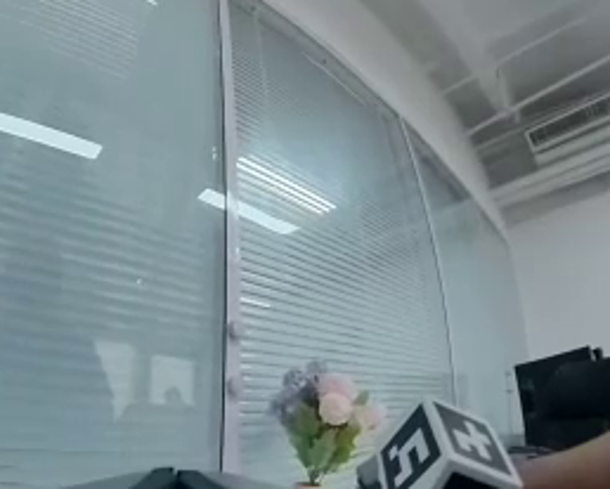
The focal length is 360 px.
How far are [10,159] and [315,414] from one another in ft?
1.960

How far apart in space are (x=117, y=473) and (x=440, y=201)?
185.7 centimetres

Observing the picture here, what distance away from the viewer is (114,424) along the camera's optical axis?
1.315 feet

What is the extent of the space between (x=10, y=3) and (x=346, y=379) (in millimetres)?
910

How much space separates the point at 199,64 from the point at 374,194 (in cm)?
71.6

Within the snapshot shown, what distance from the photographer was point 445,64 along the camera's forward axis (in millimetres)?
2919

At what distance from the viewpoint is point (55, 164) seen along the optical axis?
1.488 ft

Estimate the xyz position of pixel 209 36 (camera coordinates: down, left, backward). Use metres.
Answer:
(-0.563, 0.219, -0.883)

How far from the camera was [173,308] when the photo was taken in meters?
0.537

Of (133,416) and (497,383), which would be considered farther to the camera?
(497,383)

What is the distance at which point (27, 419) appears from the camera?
31.3cm

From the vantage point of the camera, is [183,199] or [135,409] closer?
[135,409]

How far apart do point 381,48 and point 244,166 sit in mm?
1847

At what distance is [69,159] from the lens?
0.476m

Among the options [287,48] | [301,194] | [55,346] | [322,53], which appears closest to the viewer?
[55,346]

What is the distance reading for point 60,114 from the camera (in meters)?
0.485

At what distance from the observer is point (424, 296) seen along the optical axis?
1350 mm

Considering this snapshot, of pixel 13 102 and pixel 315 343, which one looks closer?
pixel 13 102

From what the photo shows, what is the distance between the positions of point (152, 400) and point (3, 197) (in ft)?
1.230

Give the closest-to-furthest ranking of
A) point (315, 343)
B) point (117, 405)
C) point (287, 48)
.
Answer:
point (117, 405) → point (315, 343) → point (287, 48)

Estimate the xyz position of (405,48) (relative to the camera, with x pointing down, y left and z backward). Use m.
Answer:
(-1.499, -0.835, -2.773)

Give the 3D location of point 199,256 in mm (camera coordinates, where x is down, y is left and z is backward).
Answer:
(19, 183, -613)

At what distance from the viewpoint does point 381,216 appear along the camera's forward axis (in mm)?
1263
